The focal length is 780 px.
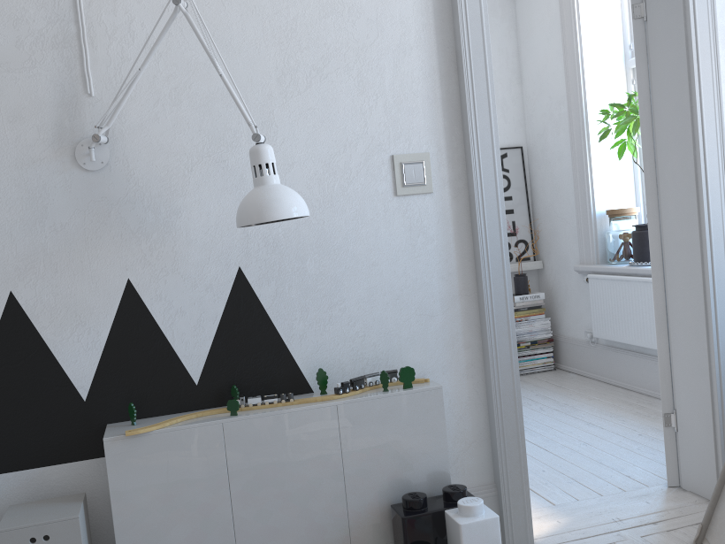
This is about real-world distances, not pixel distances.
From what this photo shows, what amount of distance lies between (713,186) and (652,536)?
3.98 feet

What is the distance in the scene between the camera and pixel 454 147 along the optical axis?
8.26ft

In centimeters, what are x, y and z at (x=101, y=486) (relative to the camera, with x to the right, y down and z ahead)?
(-75, 62, 227)

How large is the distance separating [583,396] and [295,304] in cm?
275

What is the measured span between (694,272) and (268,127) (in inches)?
62.5

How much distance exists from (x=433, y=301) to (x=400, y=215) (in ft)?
0.97

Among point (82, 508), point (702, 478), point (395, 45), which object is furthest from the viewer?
point (702, 478)

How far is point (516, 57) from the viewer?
562 centimetres

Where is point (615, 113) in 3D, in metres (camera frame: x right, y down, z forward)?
(1.49, -0.93, 4.60)

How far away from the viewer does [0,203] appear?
218 centimetres

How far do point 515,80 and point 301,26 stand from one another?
11.6ft

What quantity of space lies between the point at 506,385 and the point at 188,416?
39.7 inches

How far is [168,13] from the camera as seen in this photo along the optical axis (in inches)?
89.9

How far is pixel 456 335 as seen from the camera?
254 centimetres

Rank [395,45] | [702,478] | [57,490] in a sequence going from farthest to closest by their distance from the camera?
[702,478]
[395,45]
[57,490]

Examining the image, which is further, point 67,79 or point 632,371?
point 632,371

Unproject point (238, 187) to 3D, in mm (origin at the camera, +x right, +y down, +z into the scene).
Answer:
(-371, -251, 2349)

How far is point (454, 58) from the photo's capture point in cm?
251

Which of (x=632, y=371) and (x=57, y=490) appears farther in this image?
(x=632, y=371)

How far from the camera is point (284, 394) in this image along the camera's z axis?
229 cm

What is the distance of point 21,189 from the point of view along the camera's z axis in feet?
7.21

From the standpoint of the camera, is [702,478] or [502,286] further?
[702,478]

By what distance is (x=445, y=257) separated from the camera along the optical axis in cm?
252
